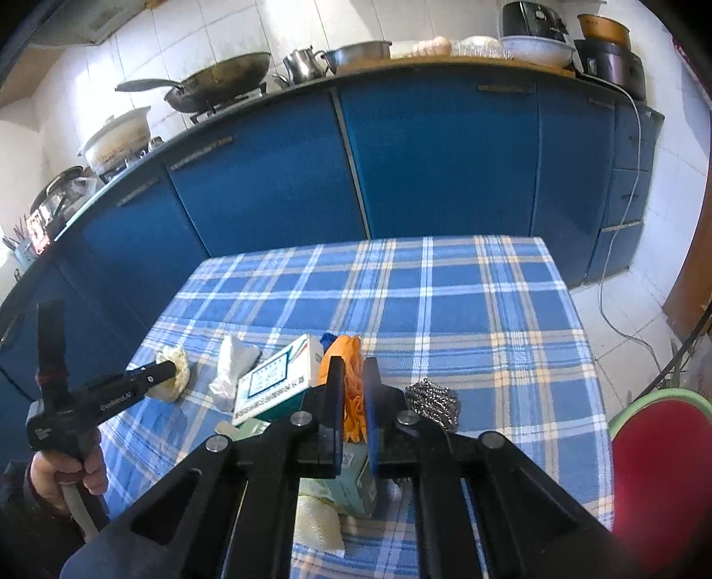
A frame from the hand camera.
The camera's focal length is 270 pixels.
[request] Estimate how far from the lens the point at (x=257, y=218) is. (Unit: cm) Tell me briefly.
[reply] 55.2 cm or so.
[request] From the camera, how far is the point at (x=385, y=101)? (Unit: cm) Tell me briefly.
[reply] Close to 42.0 cm.
[request] Does the point at (x=274, y=361) lie farther from the camera than the point at (x=183, y=316)?
[reply] no
[request] Give me the range from the camera to the point at (x=374, y=384). (Unit: cm) Tell me briefly.
[reply] About 9.8 cm from the camera.
[request] How much distance separates the camera from the point at (x=526, y=283)? (Unit: cm) Tell me briefly.
[reply] Around 24.8 cm.
[request] Estimate the distance between the camera and the point at (x=390, y=157). (Unit: cm) Tell me briefly.
[reply] That's 49.7 cm.
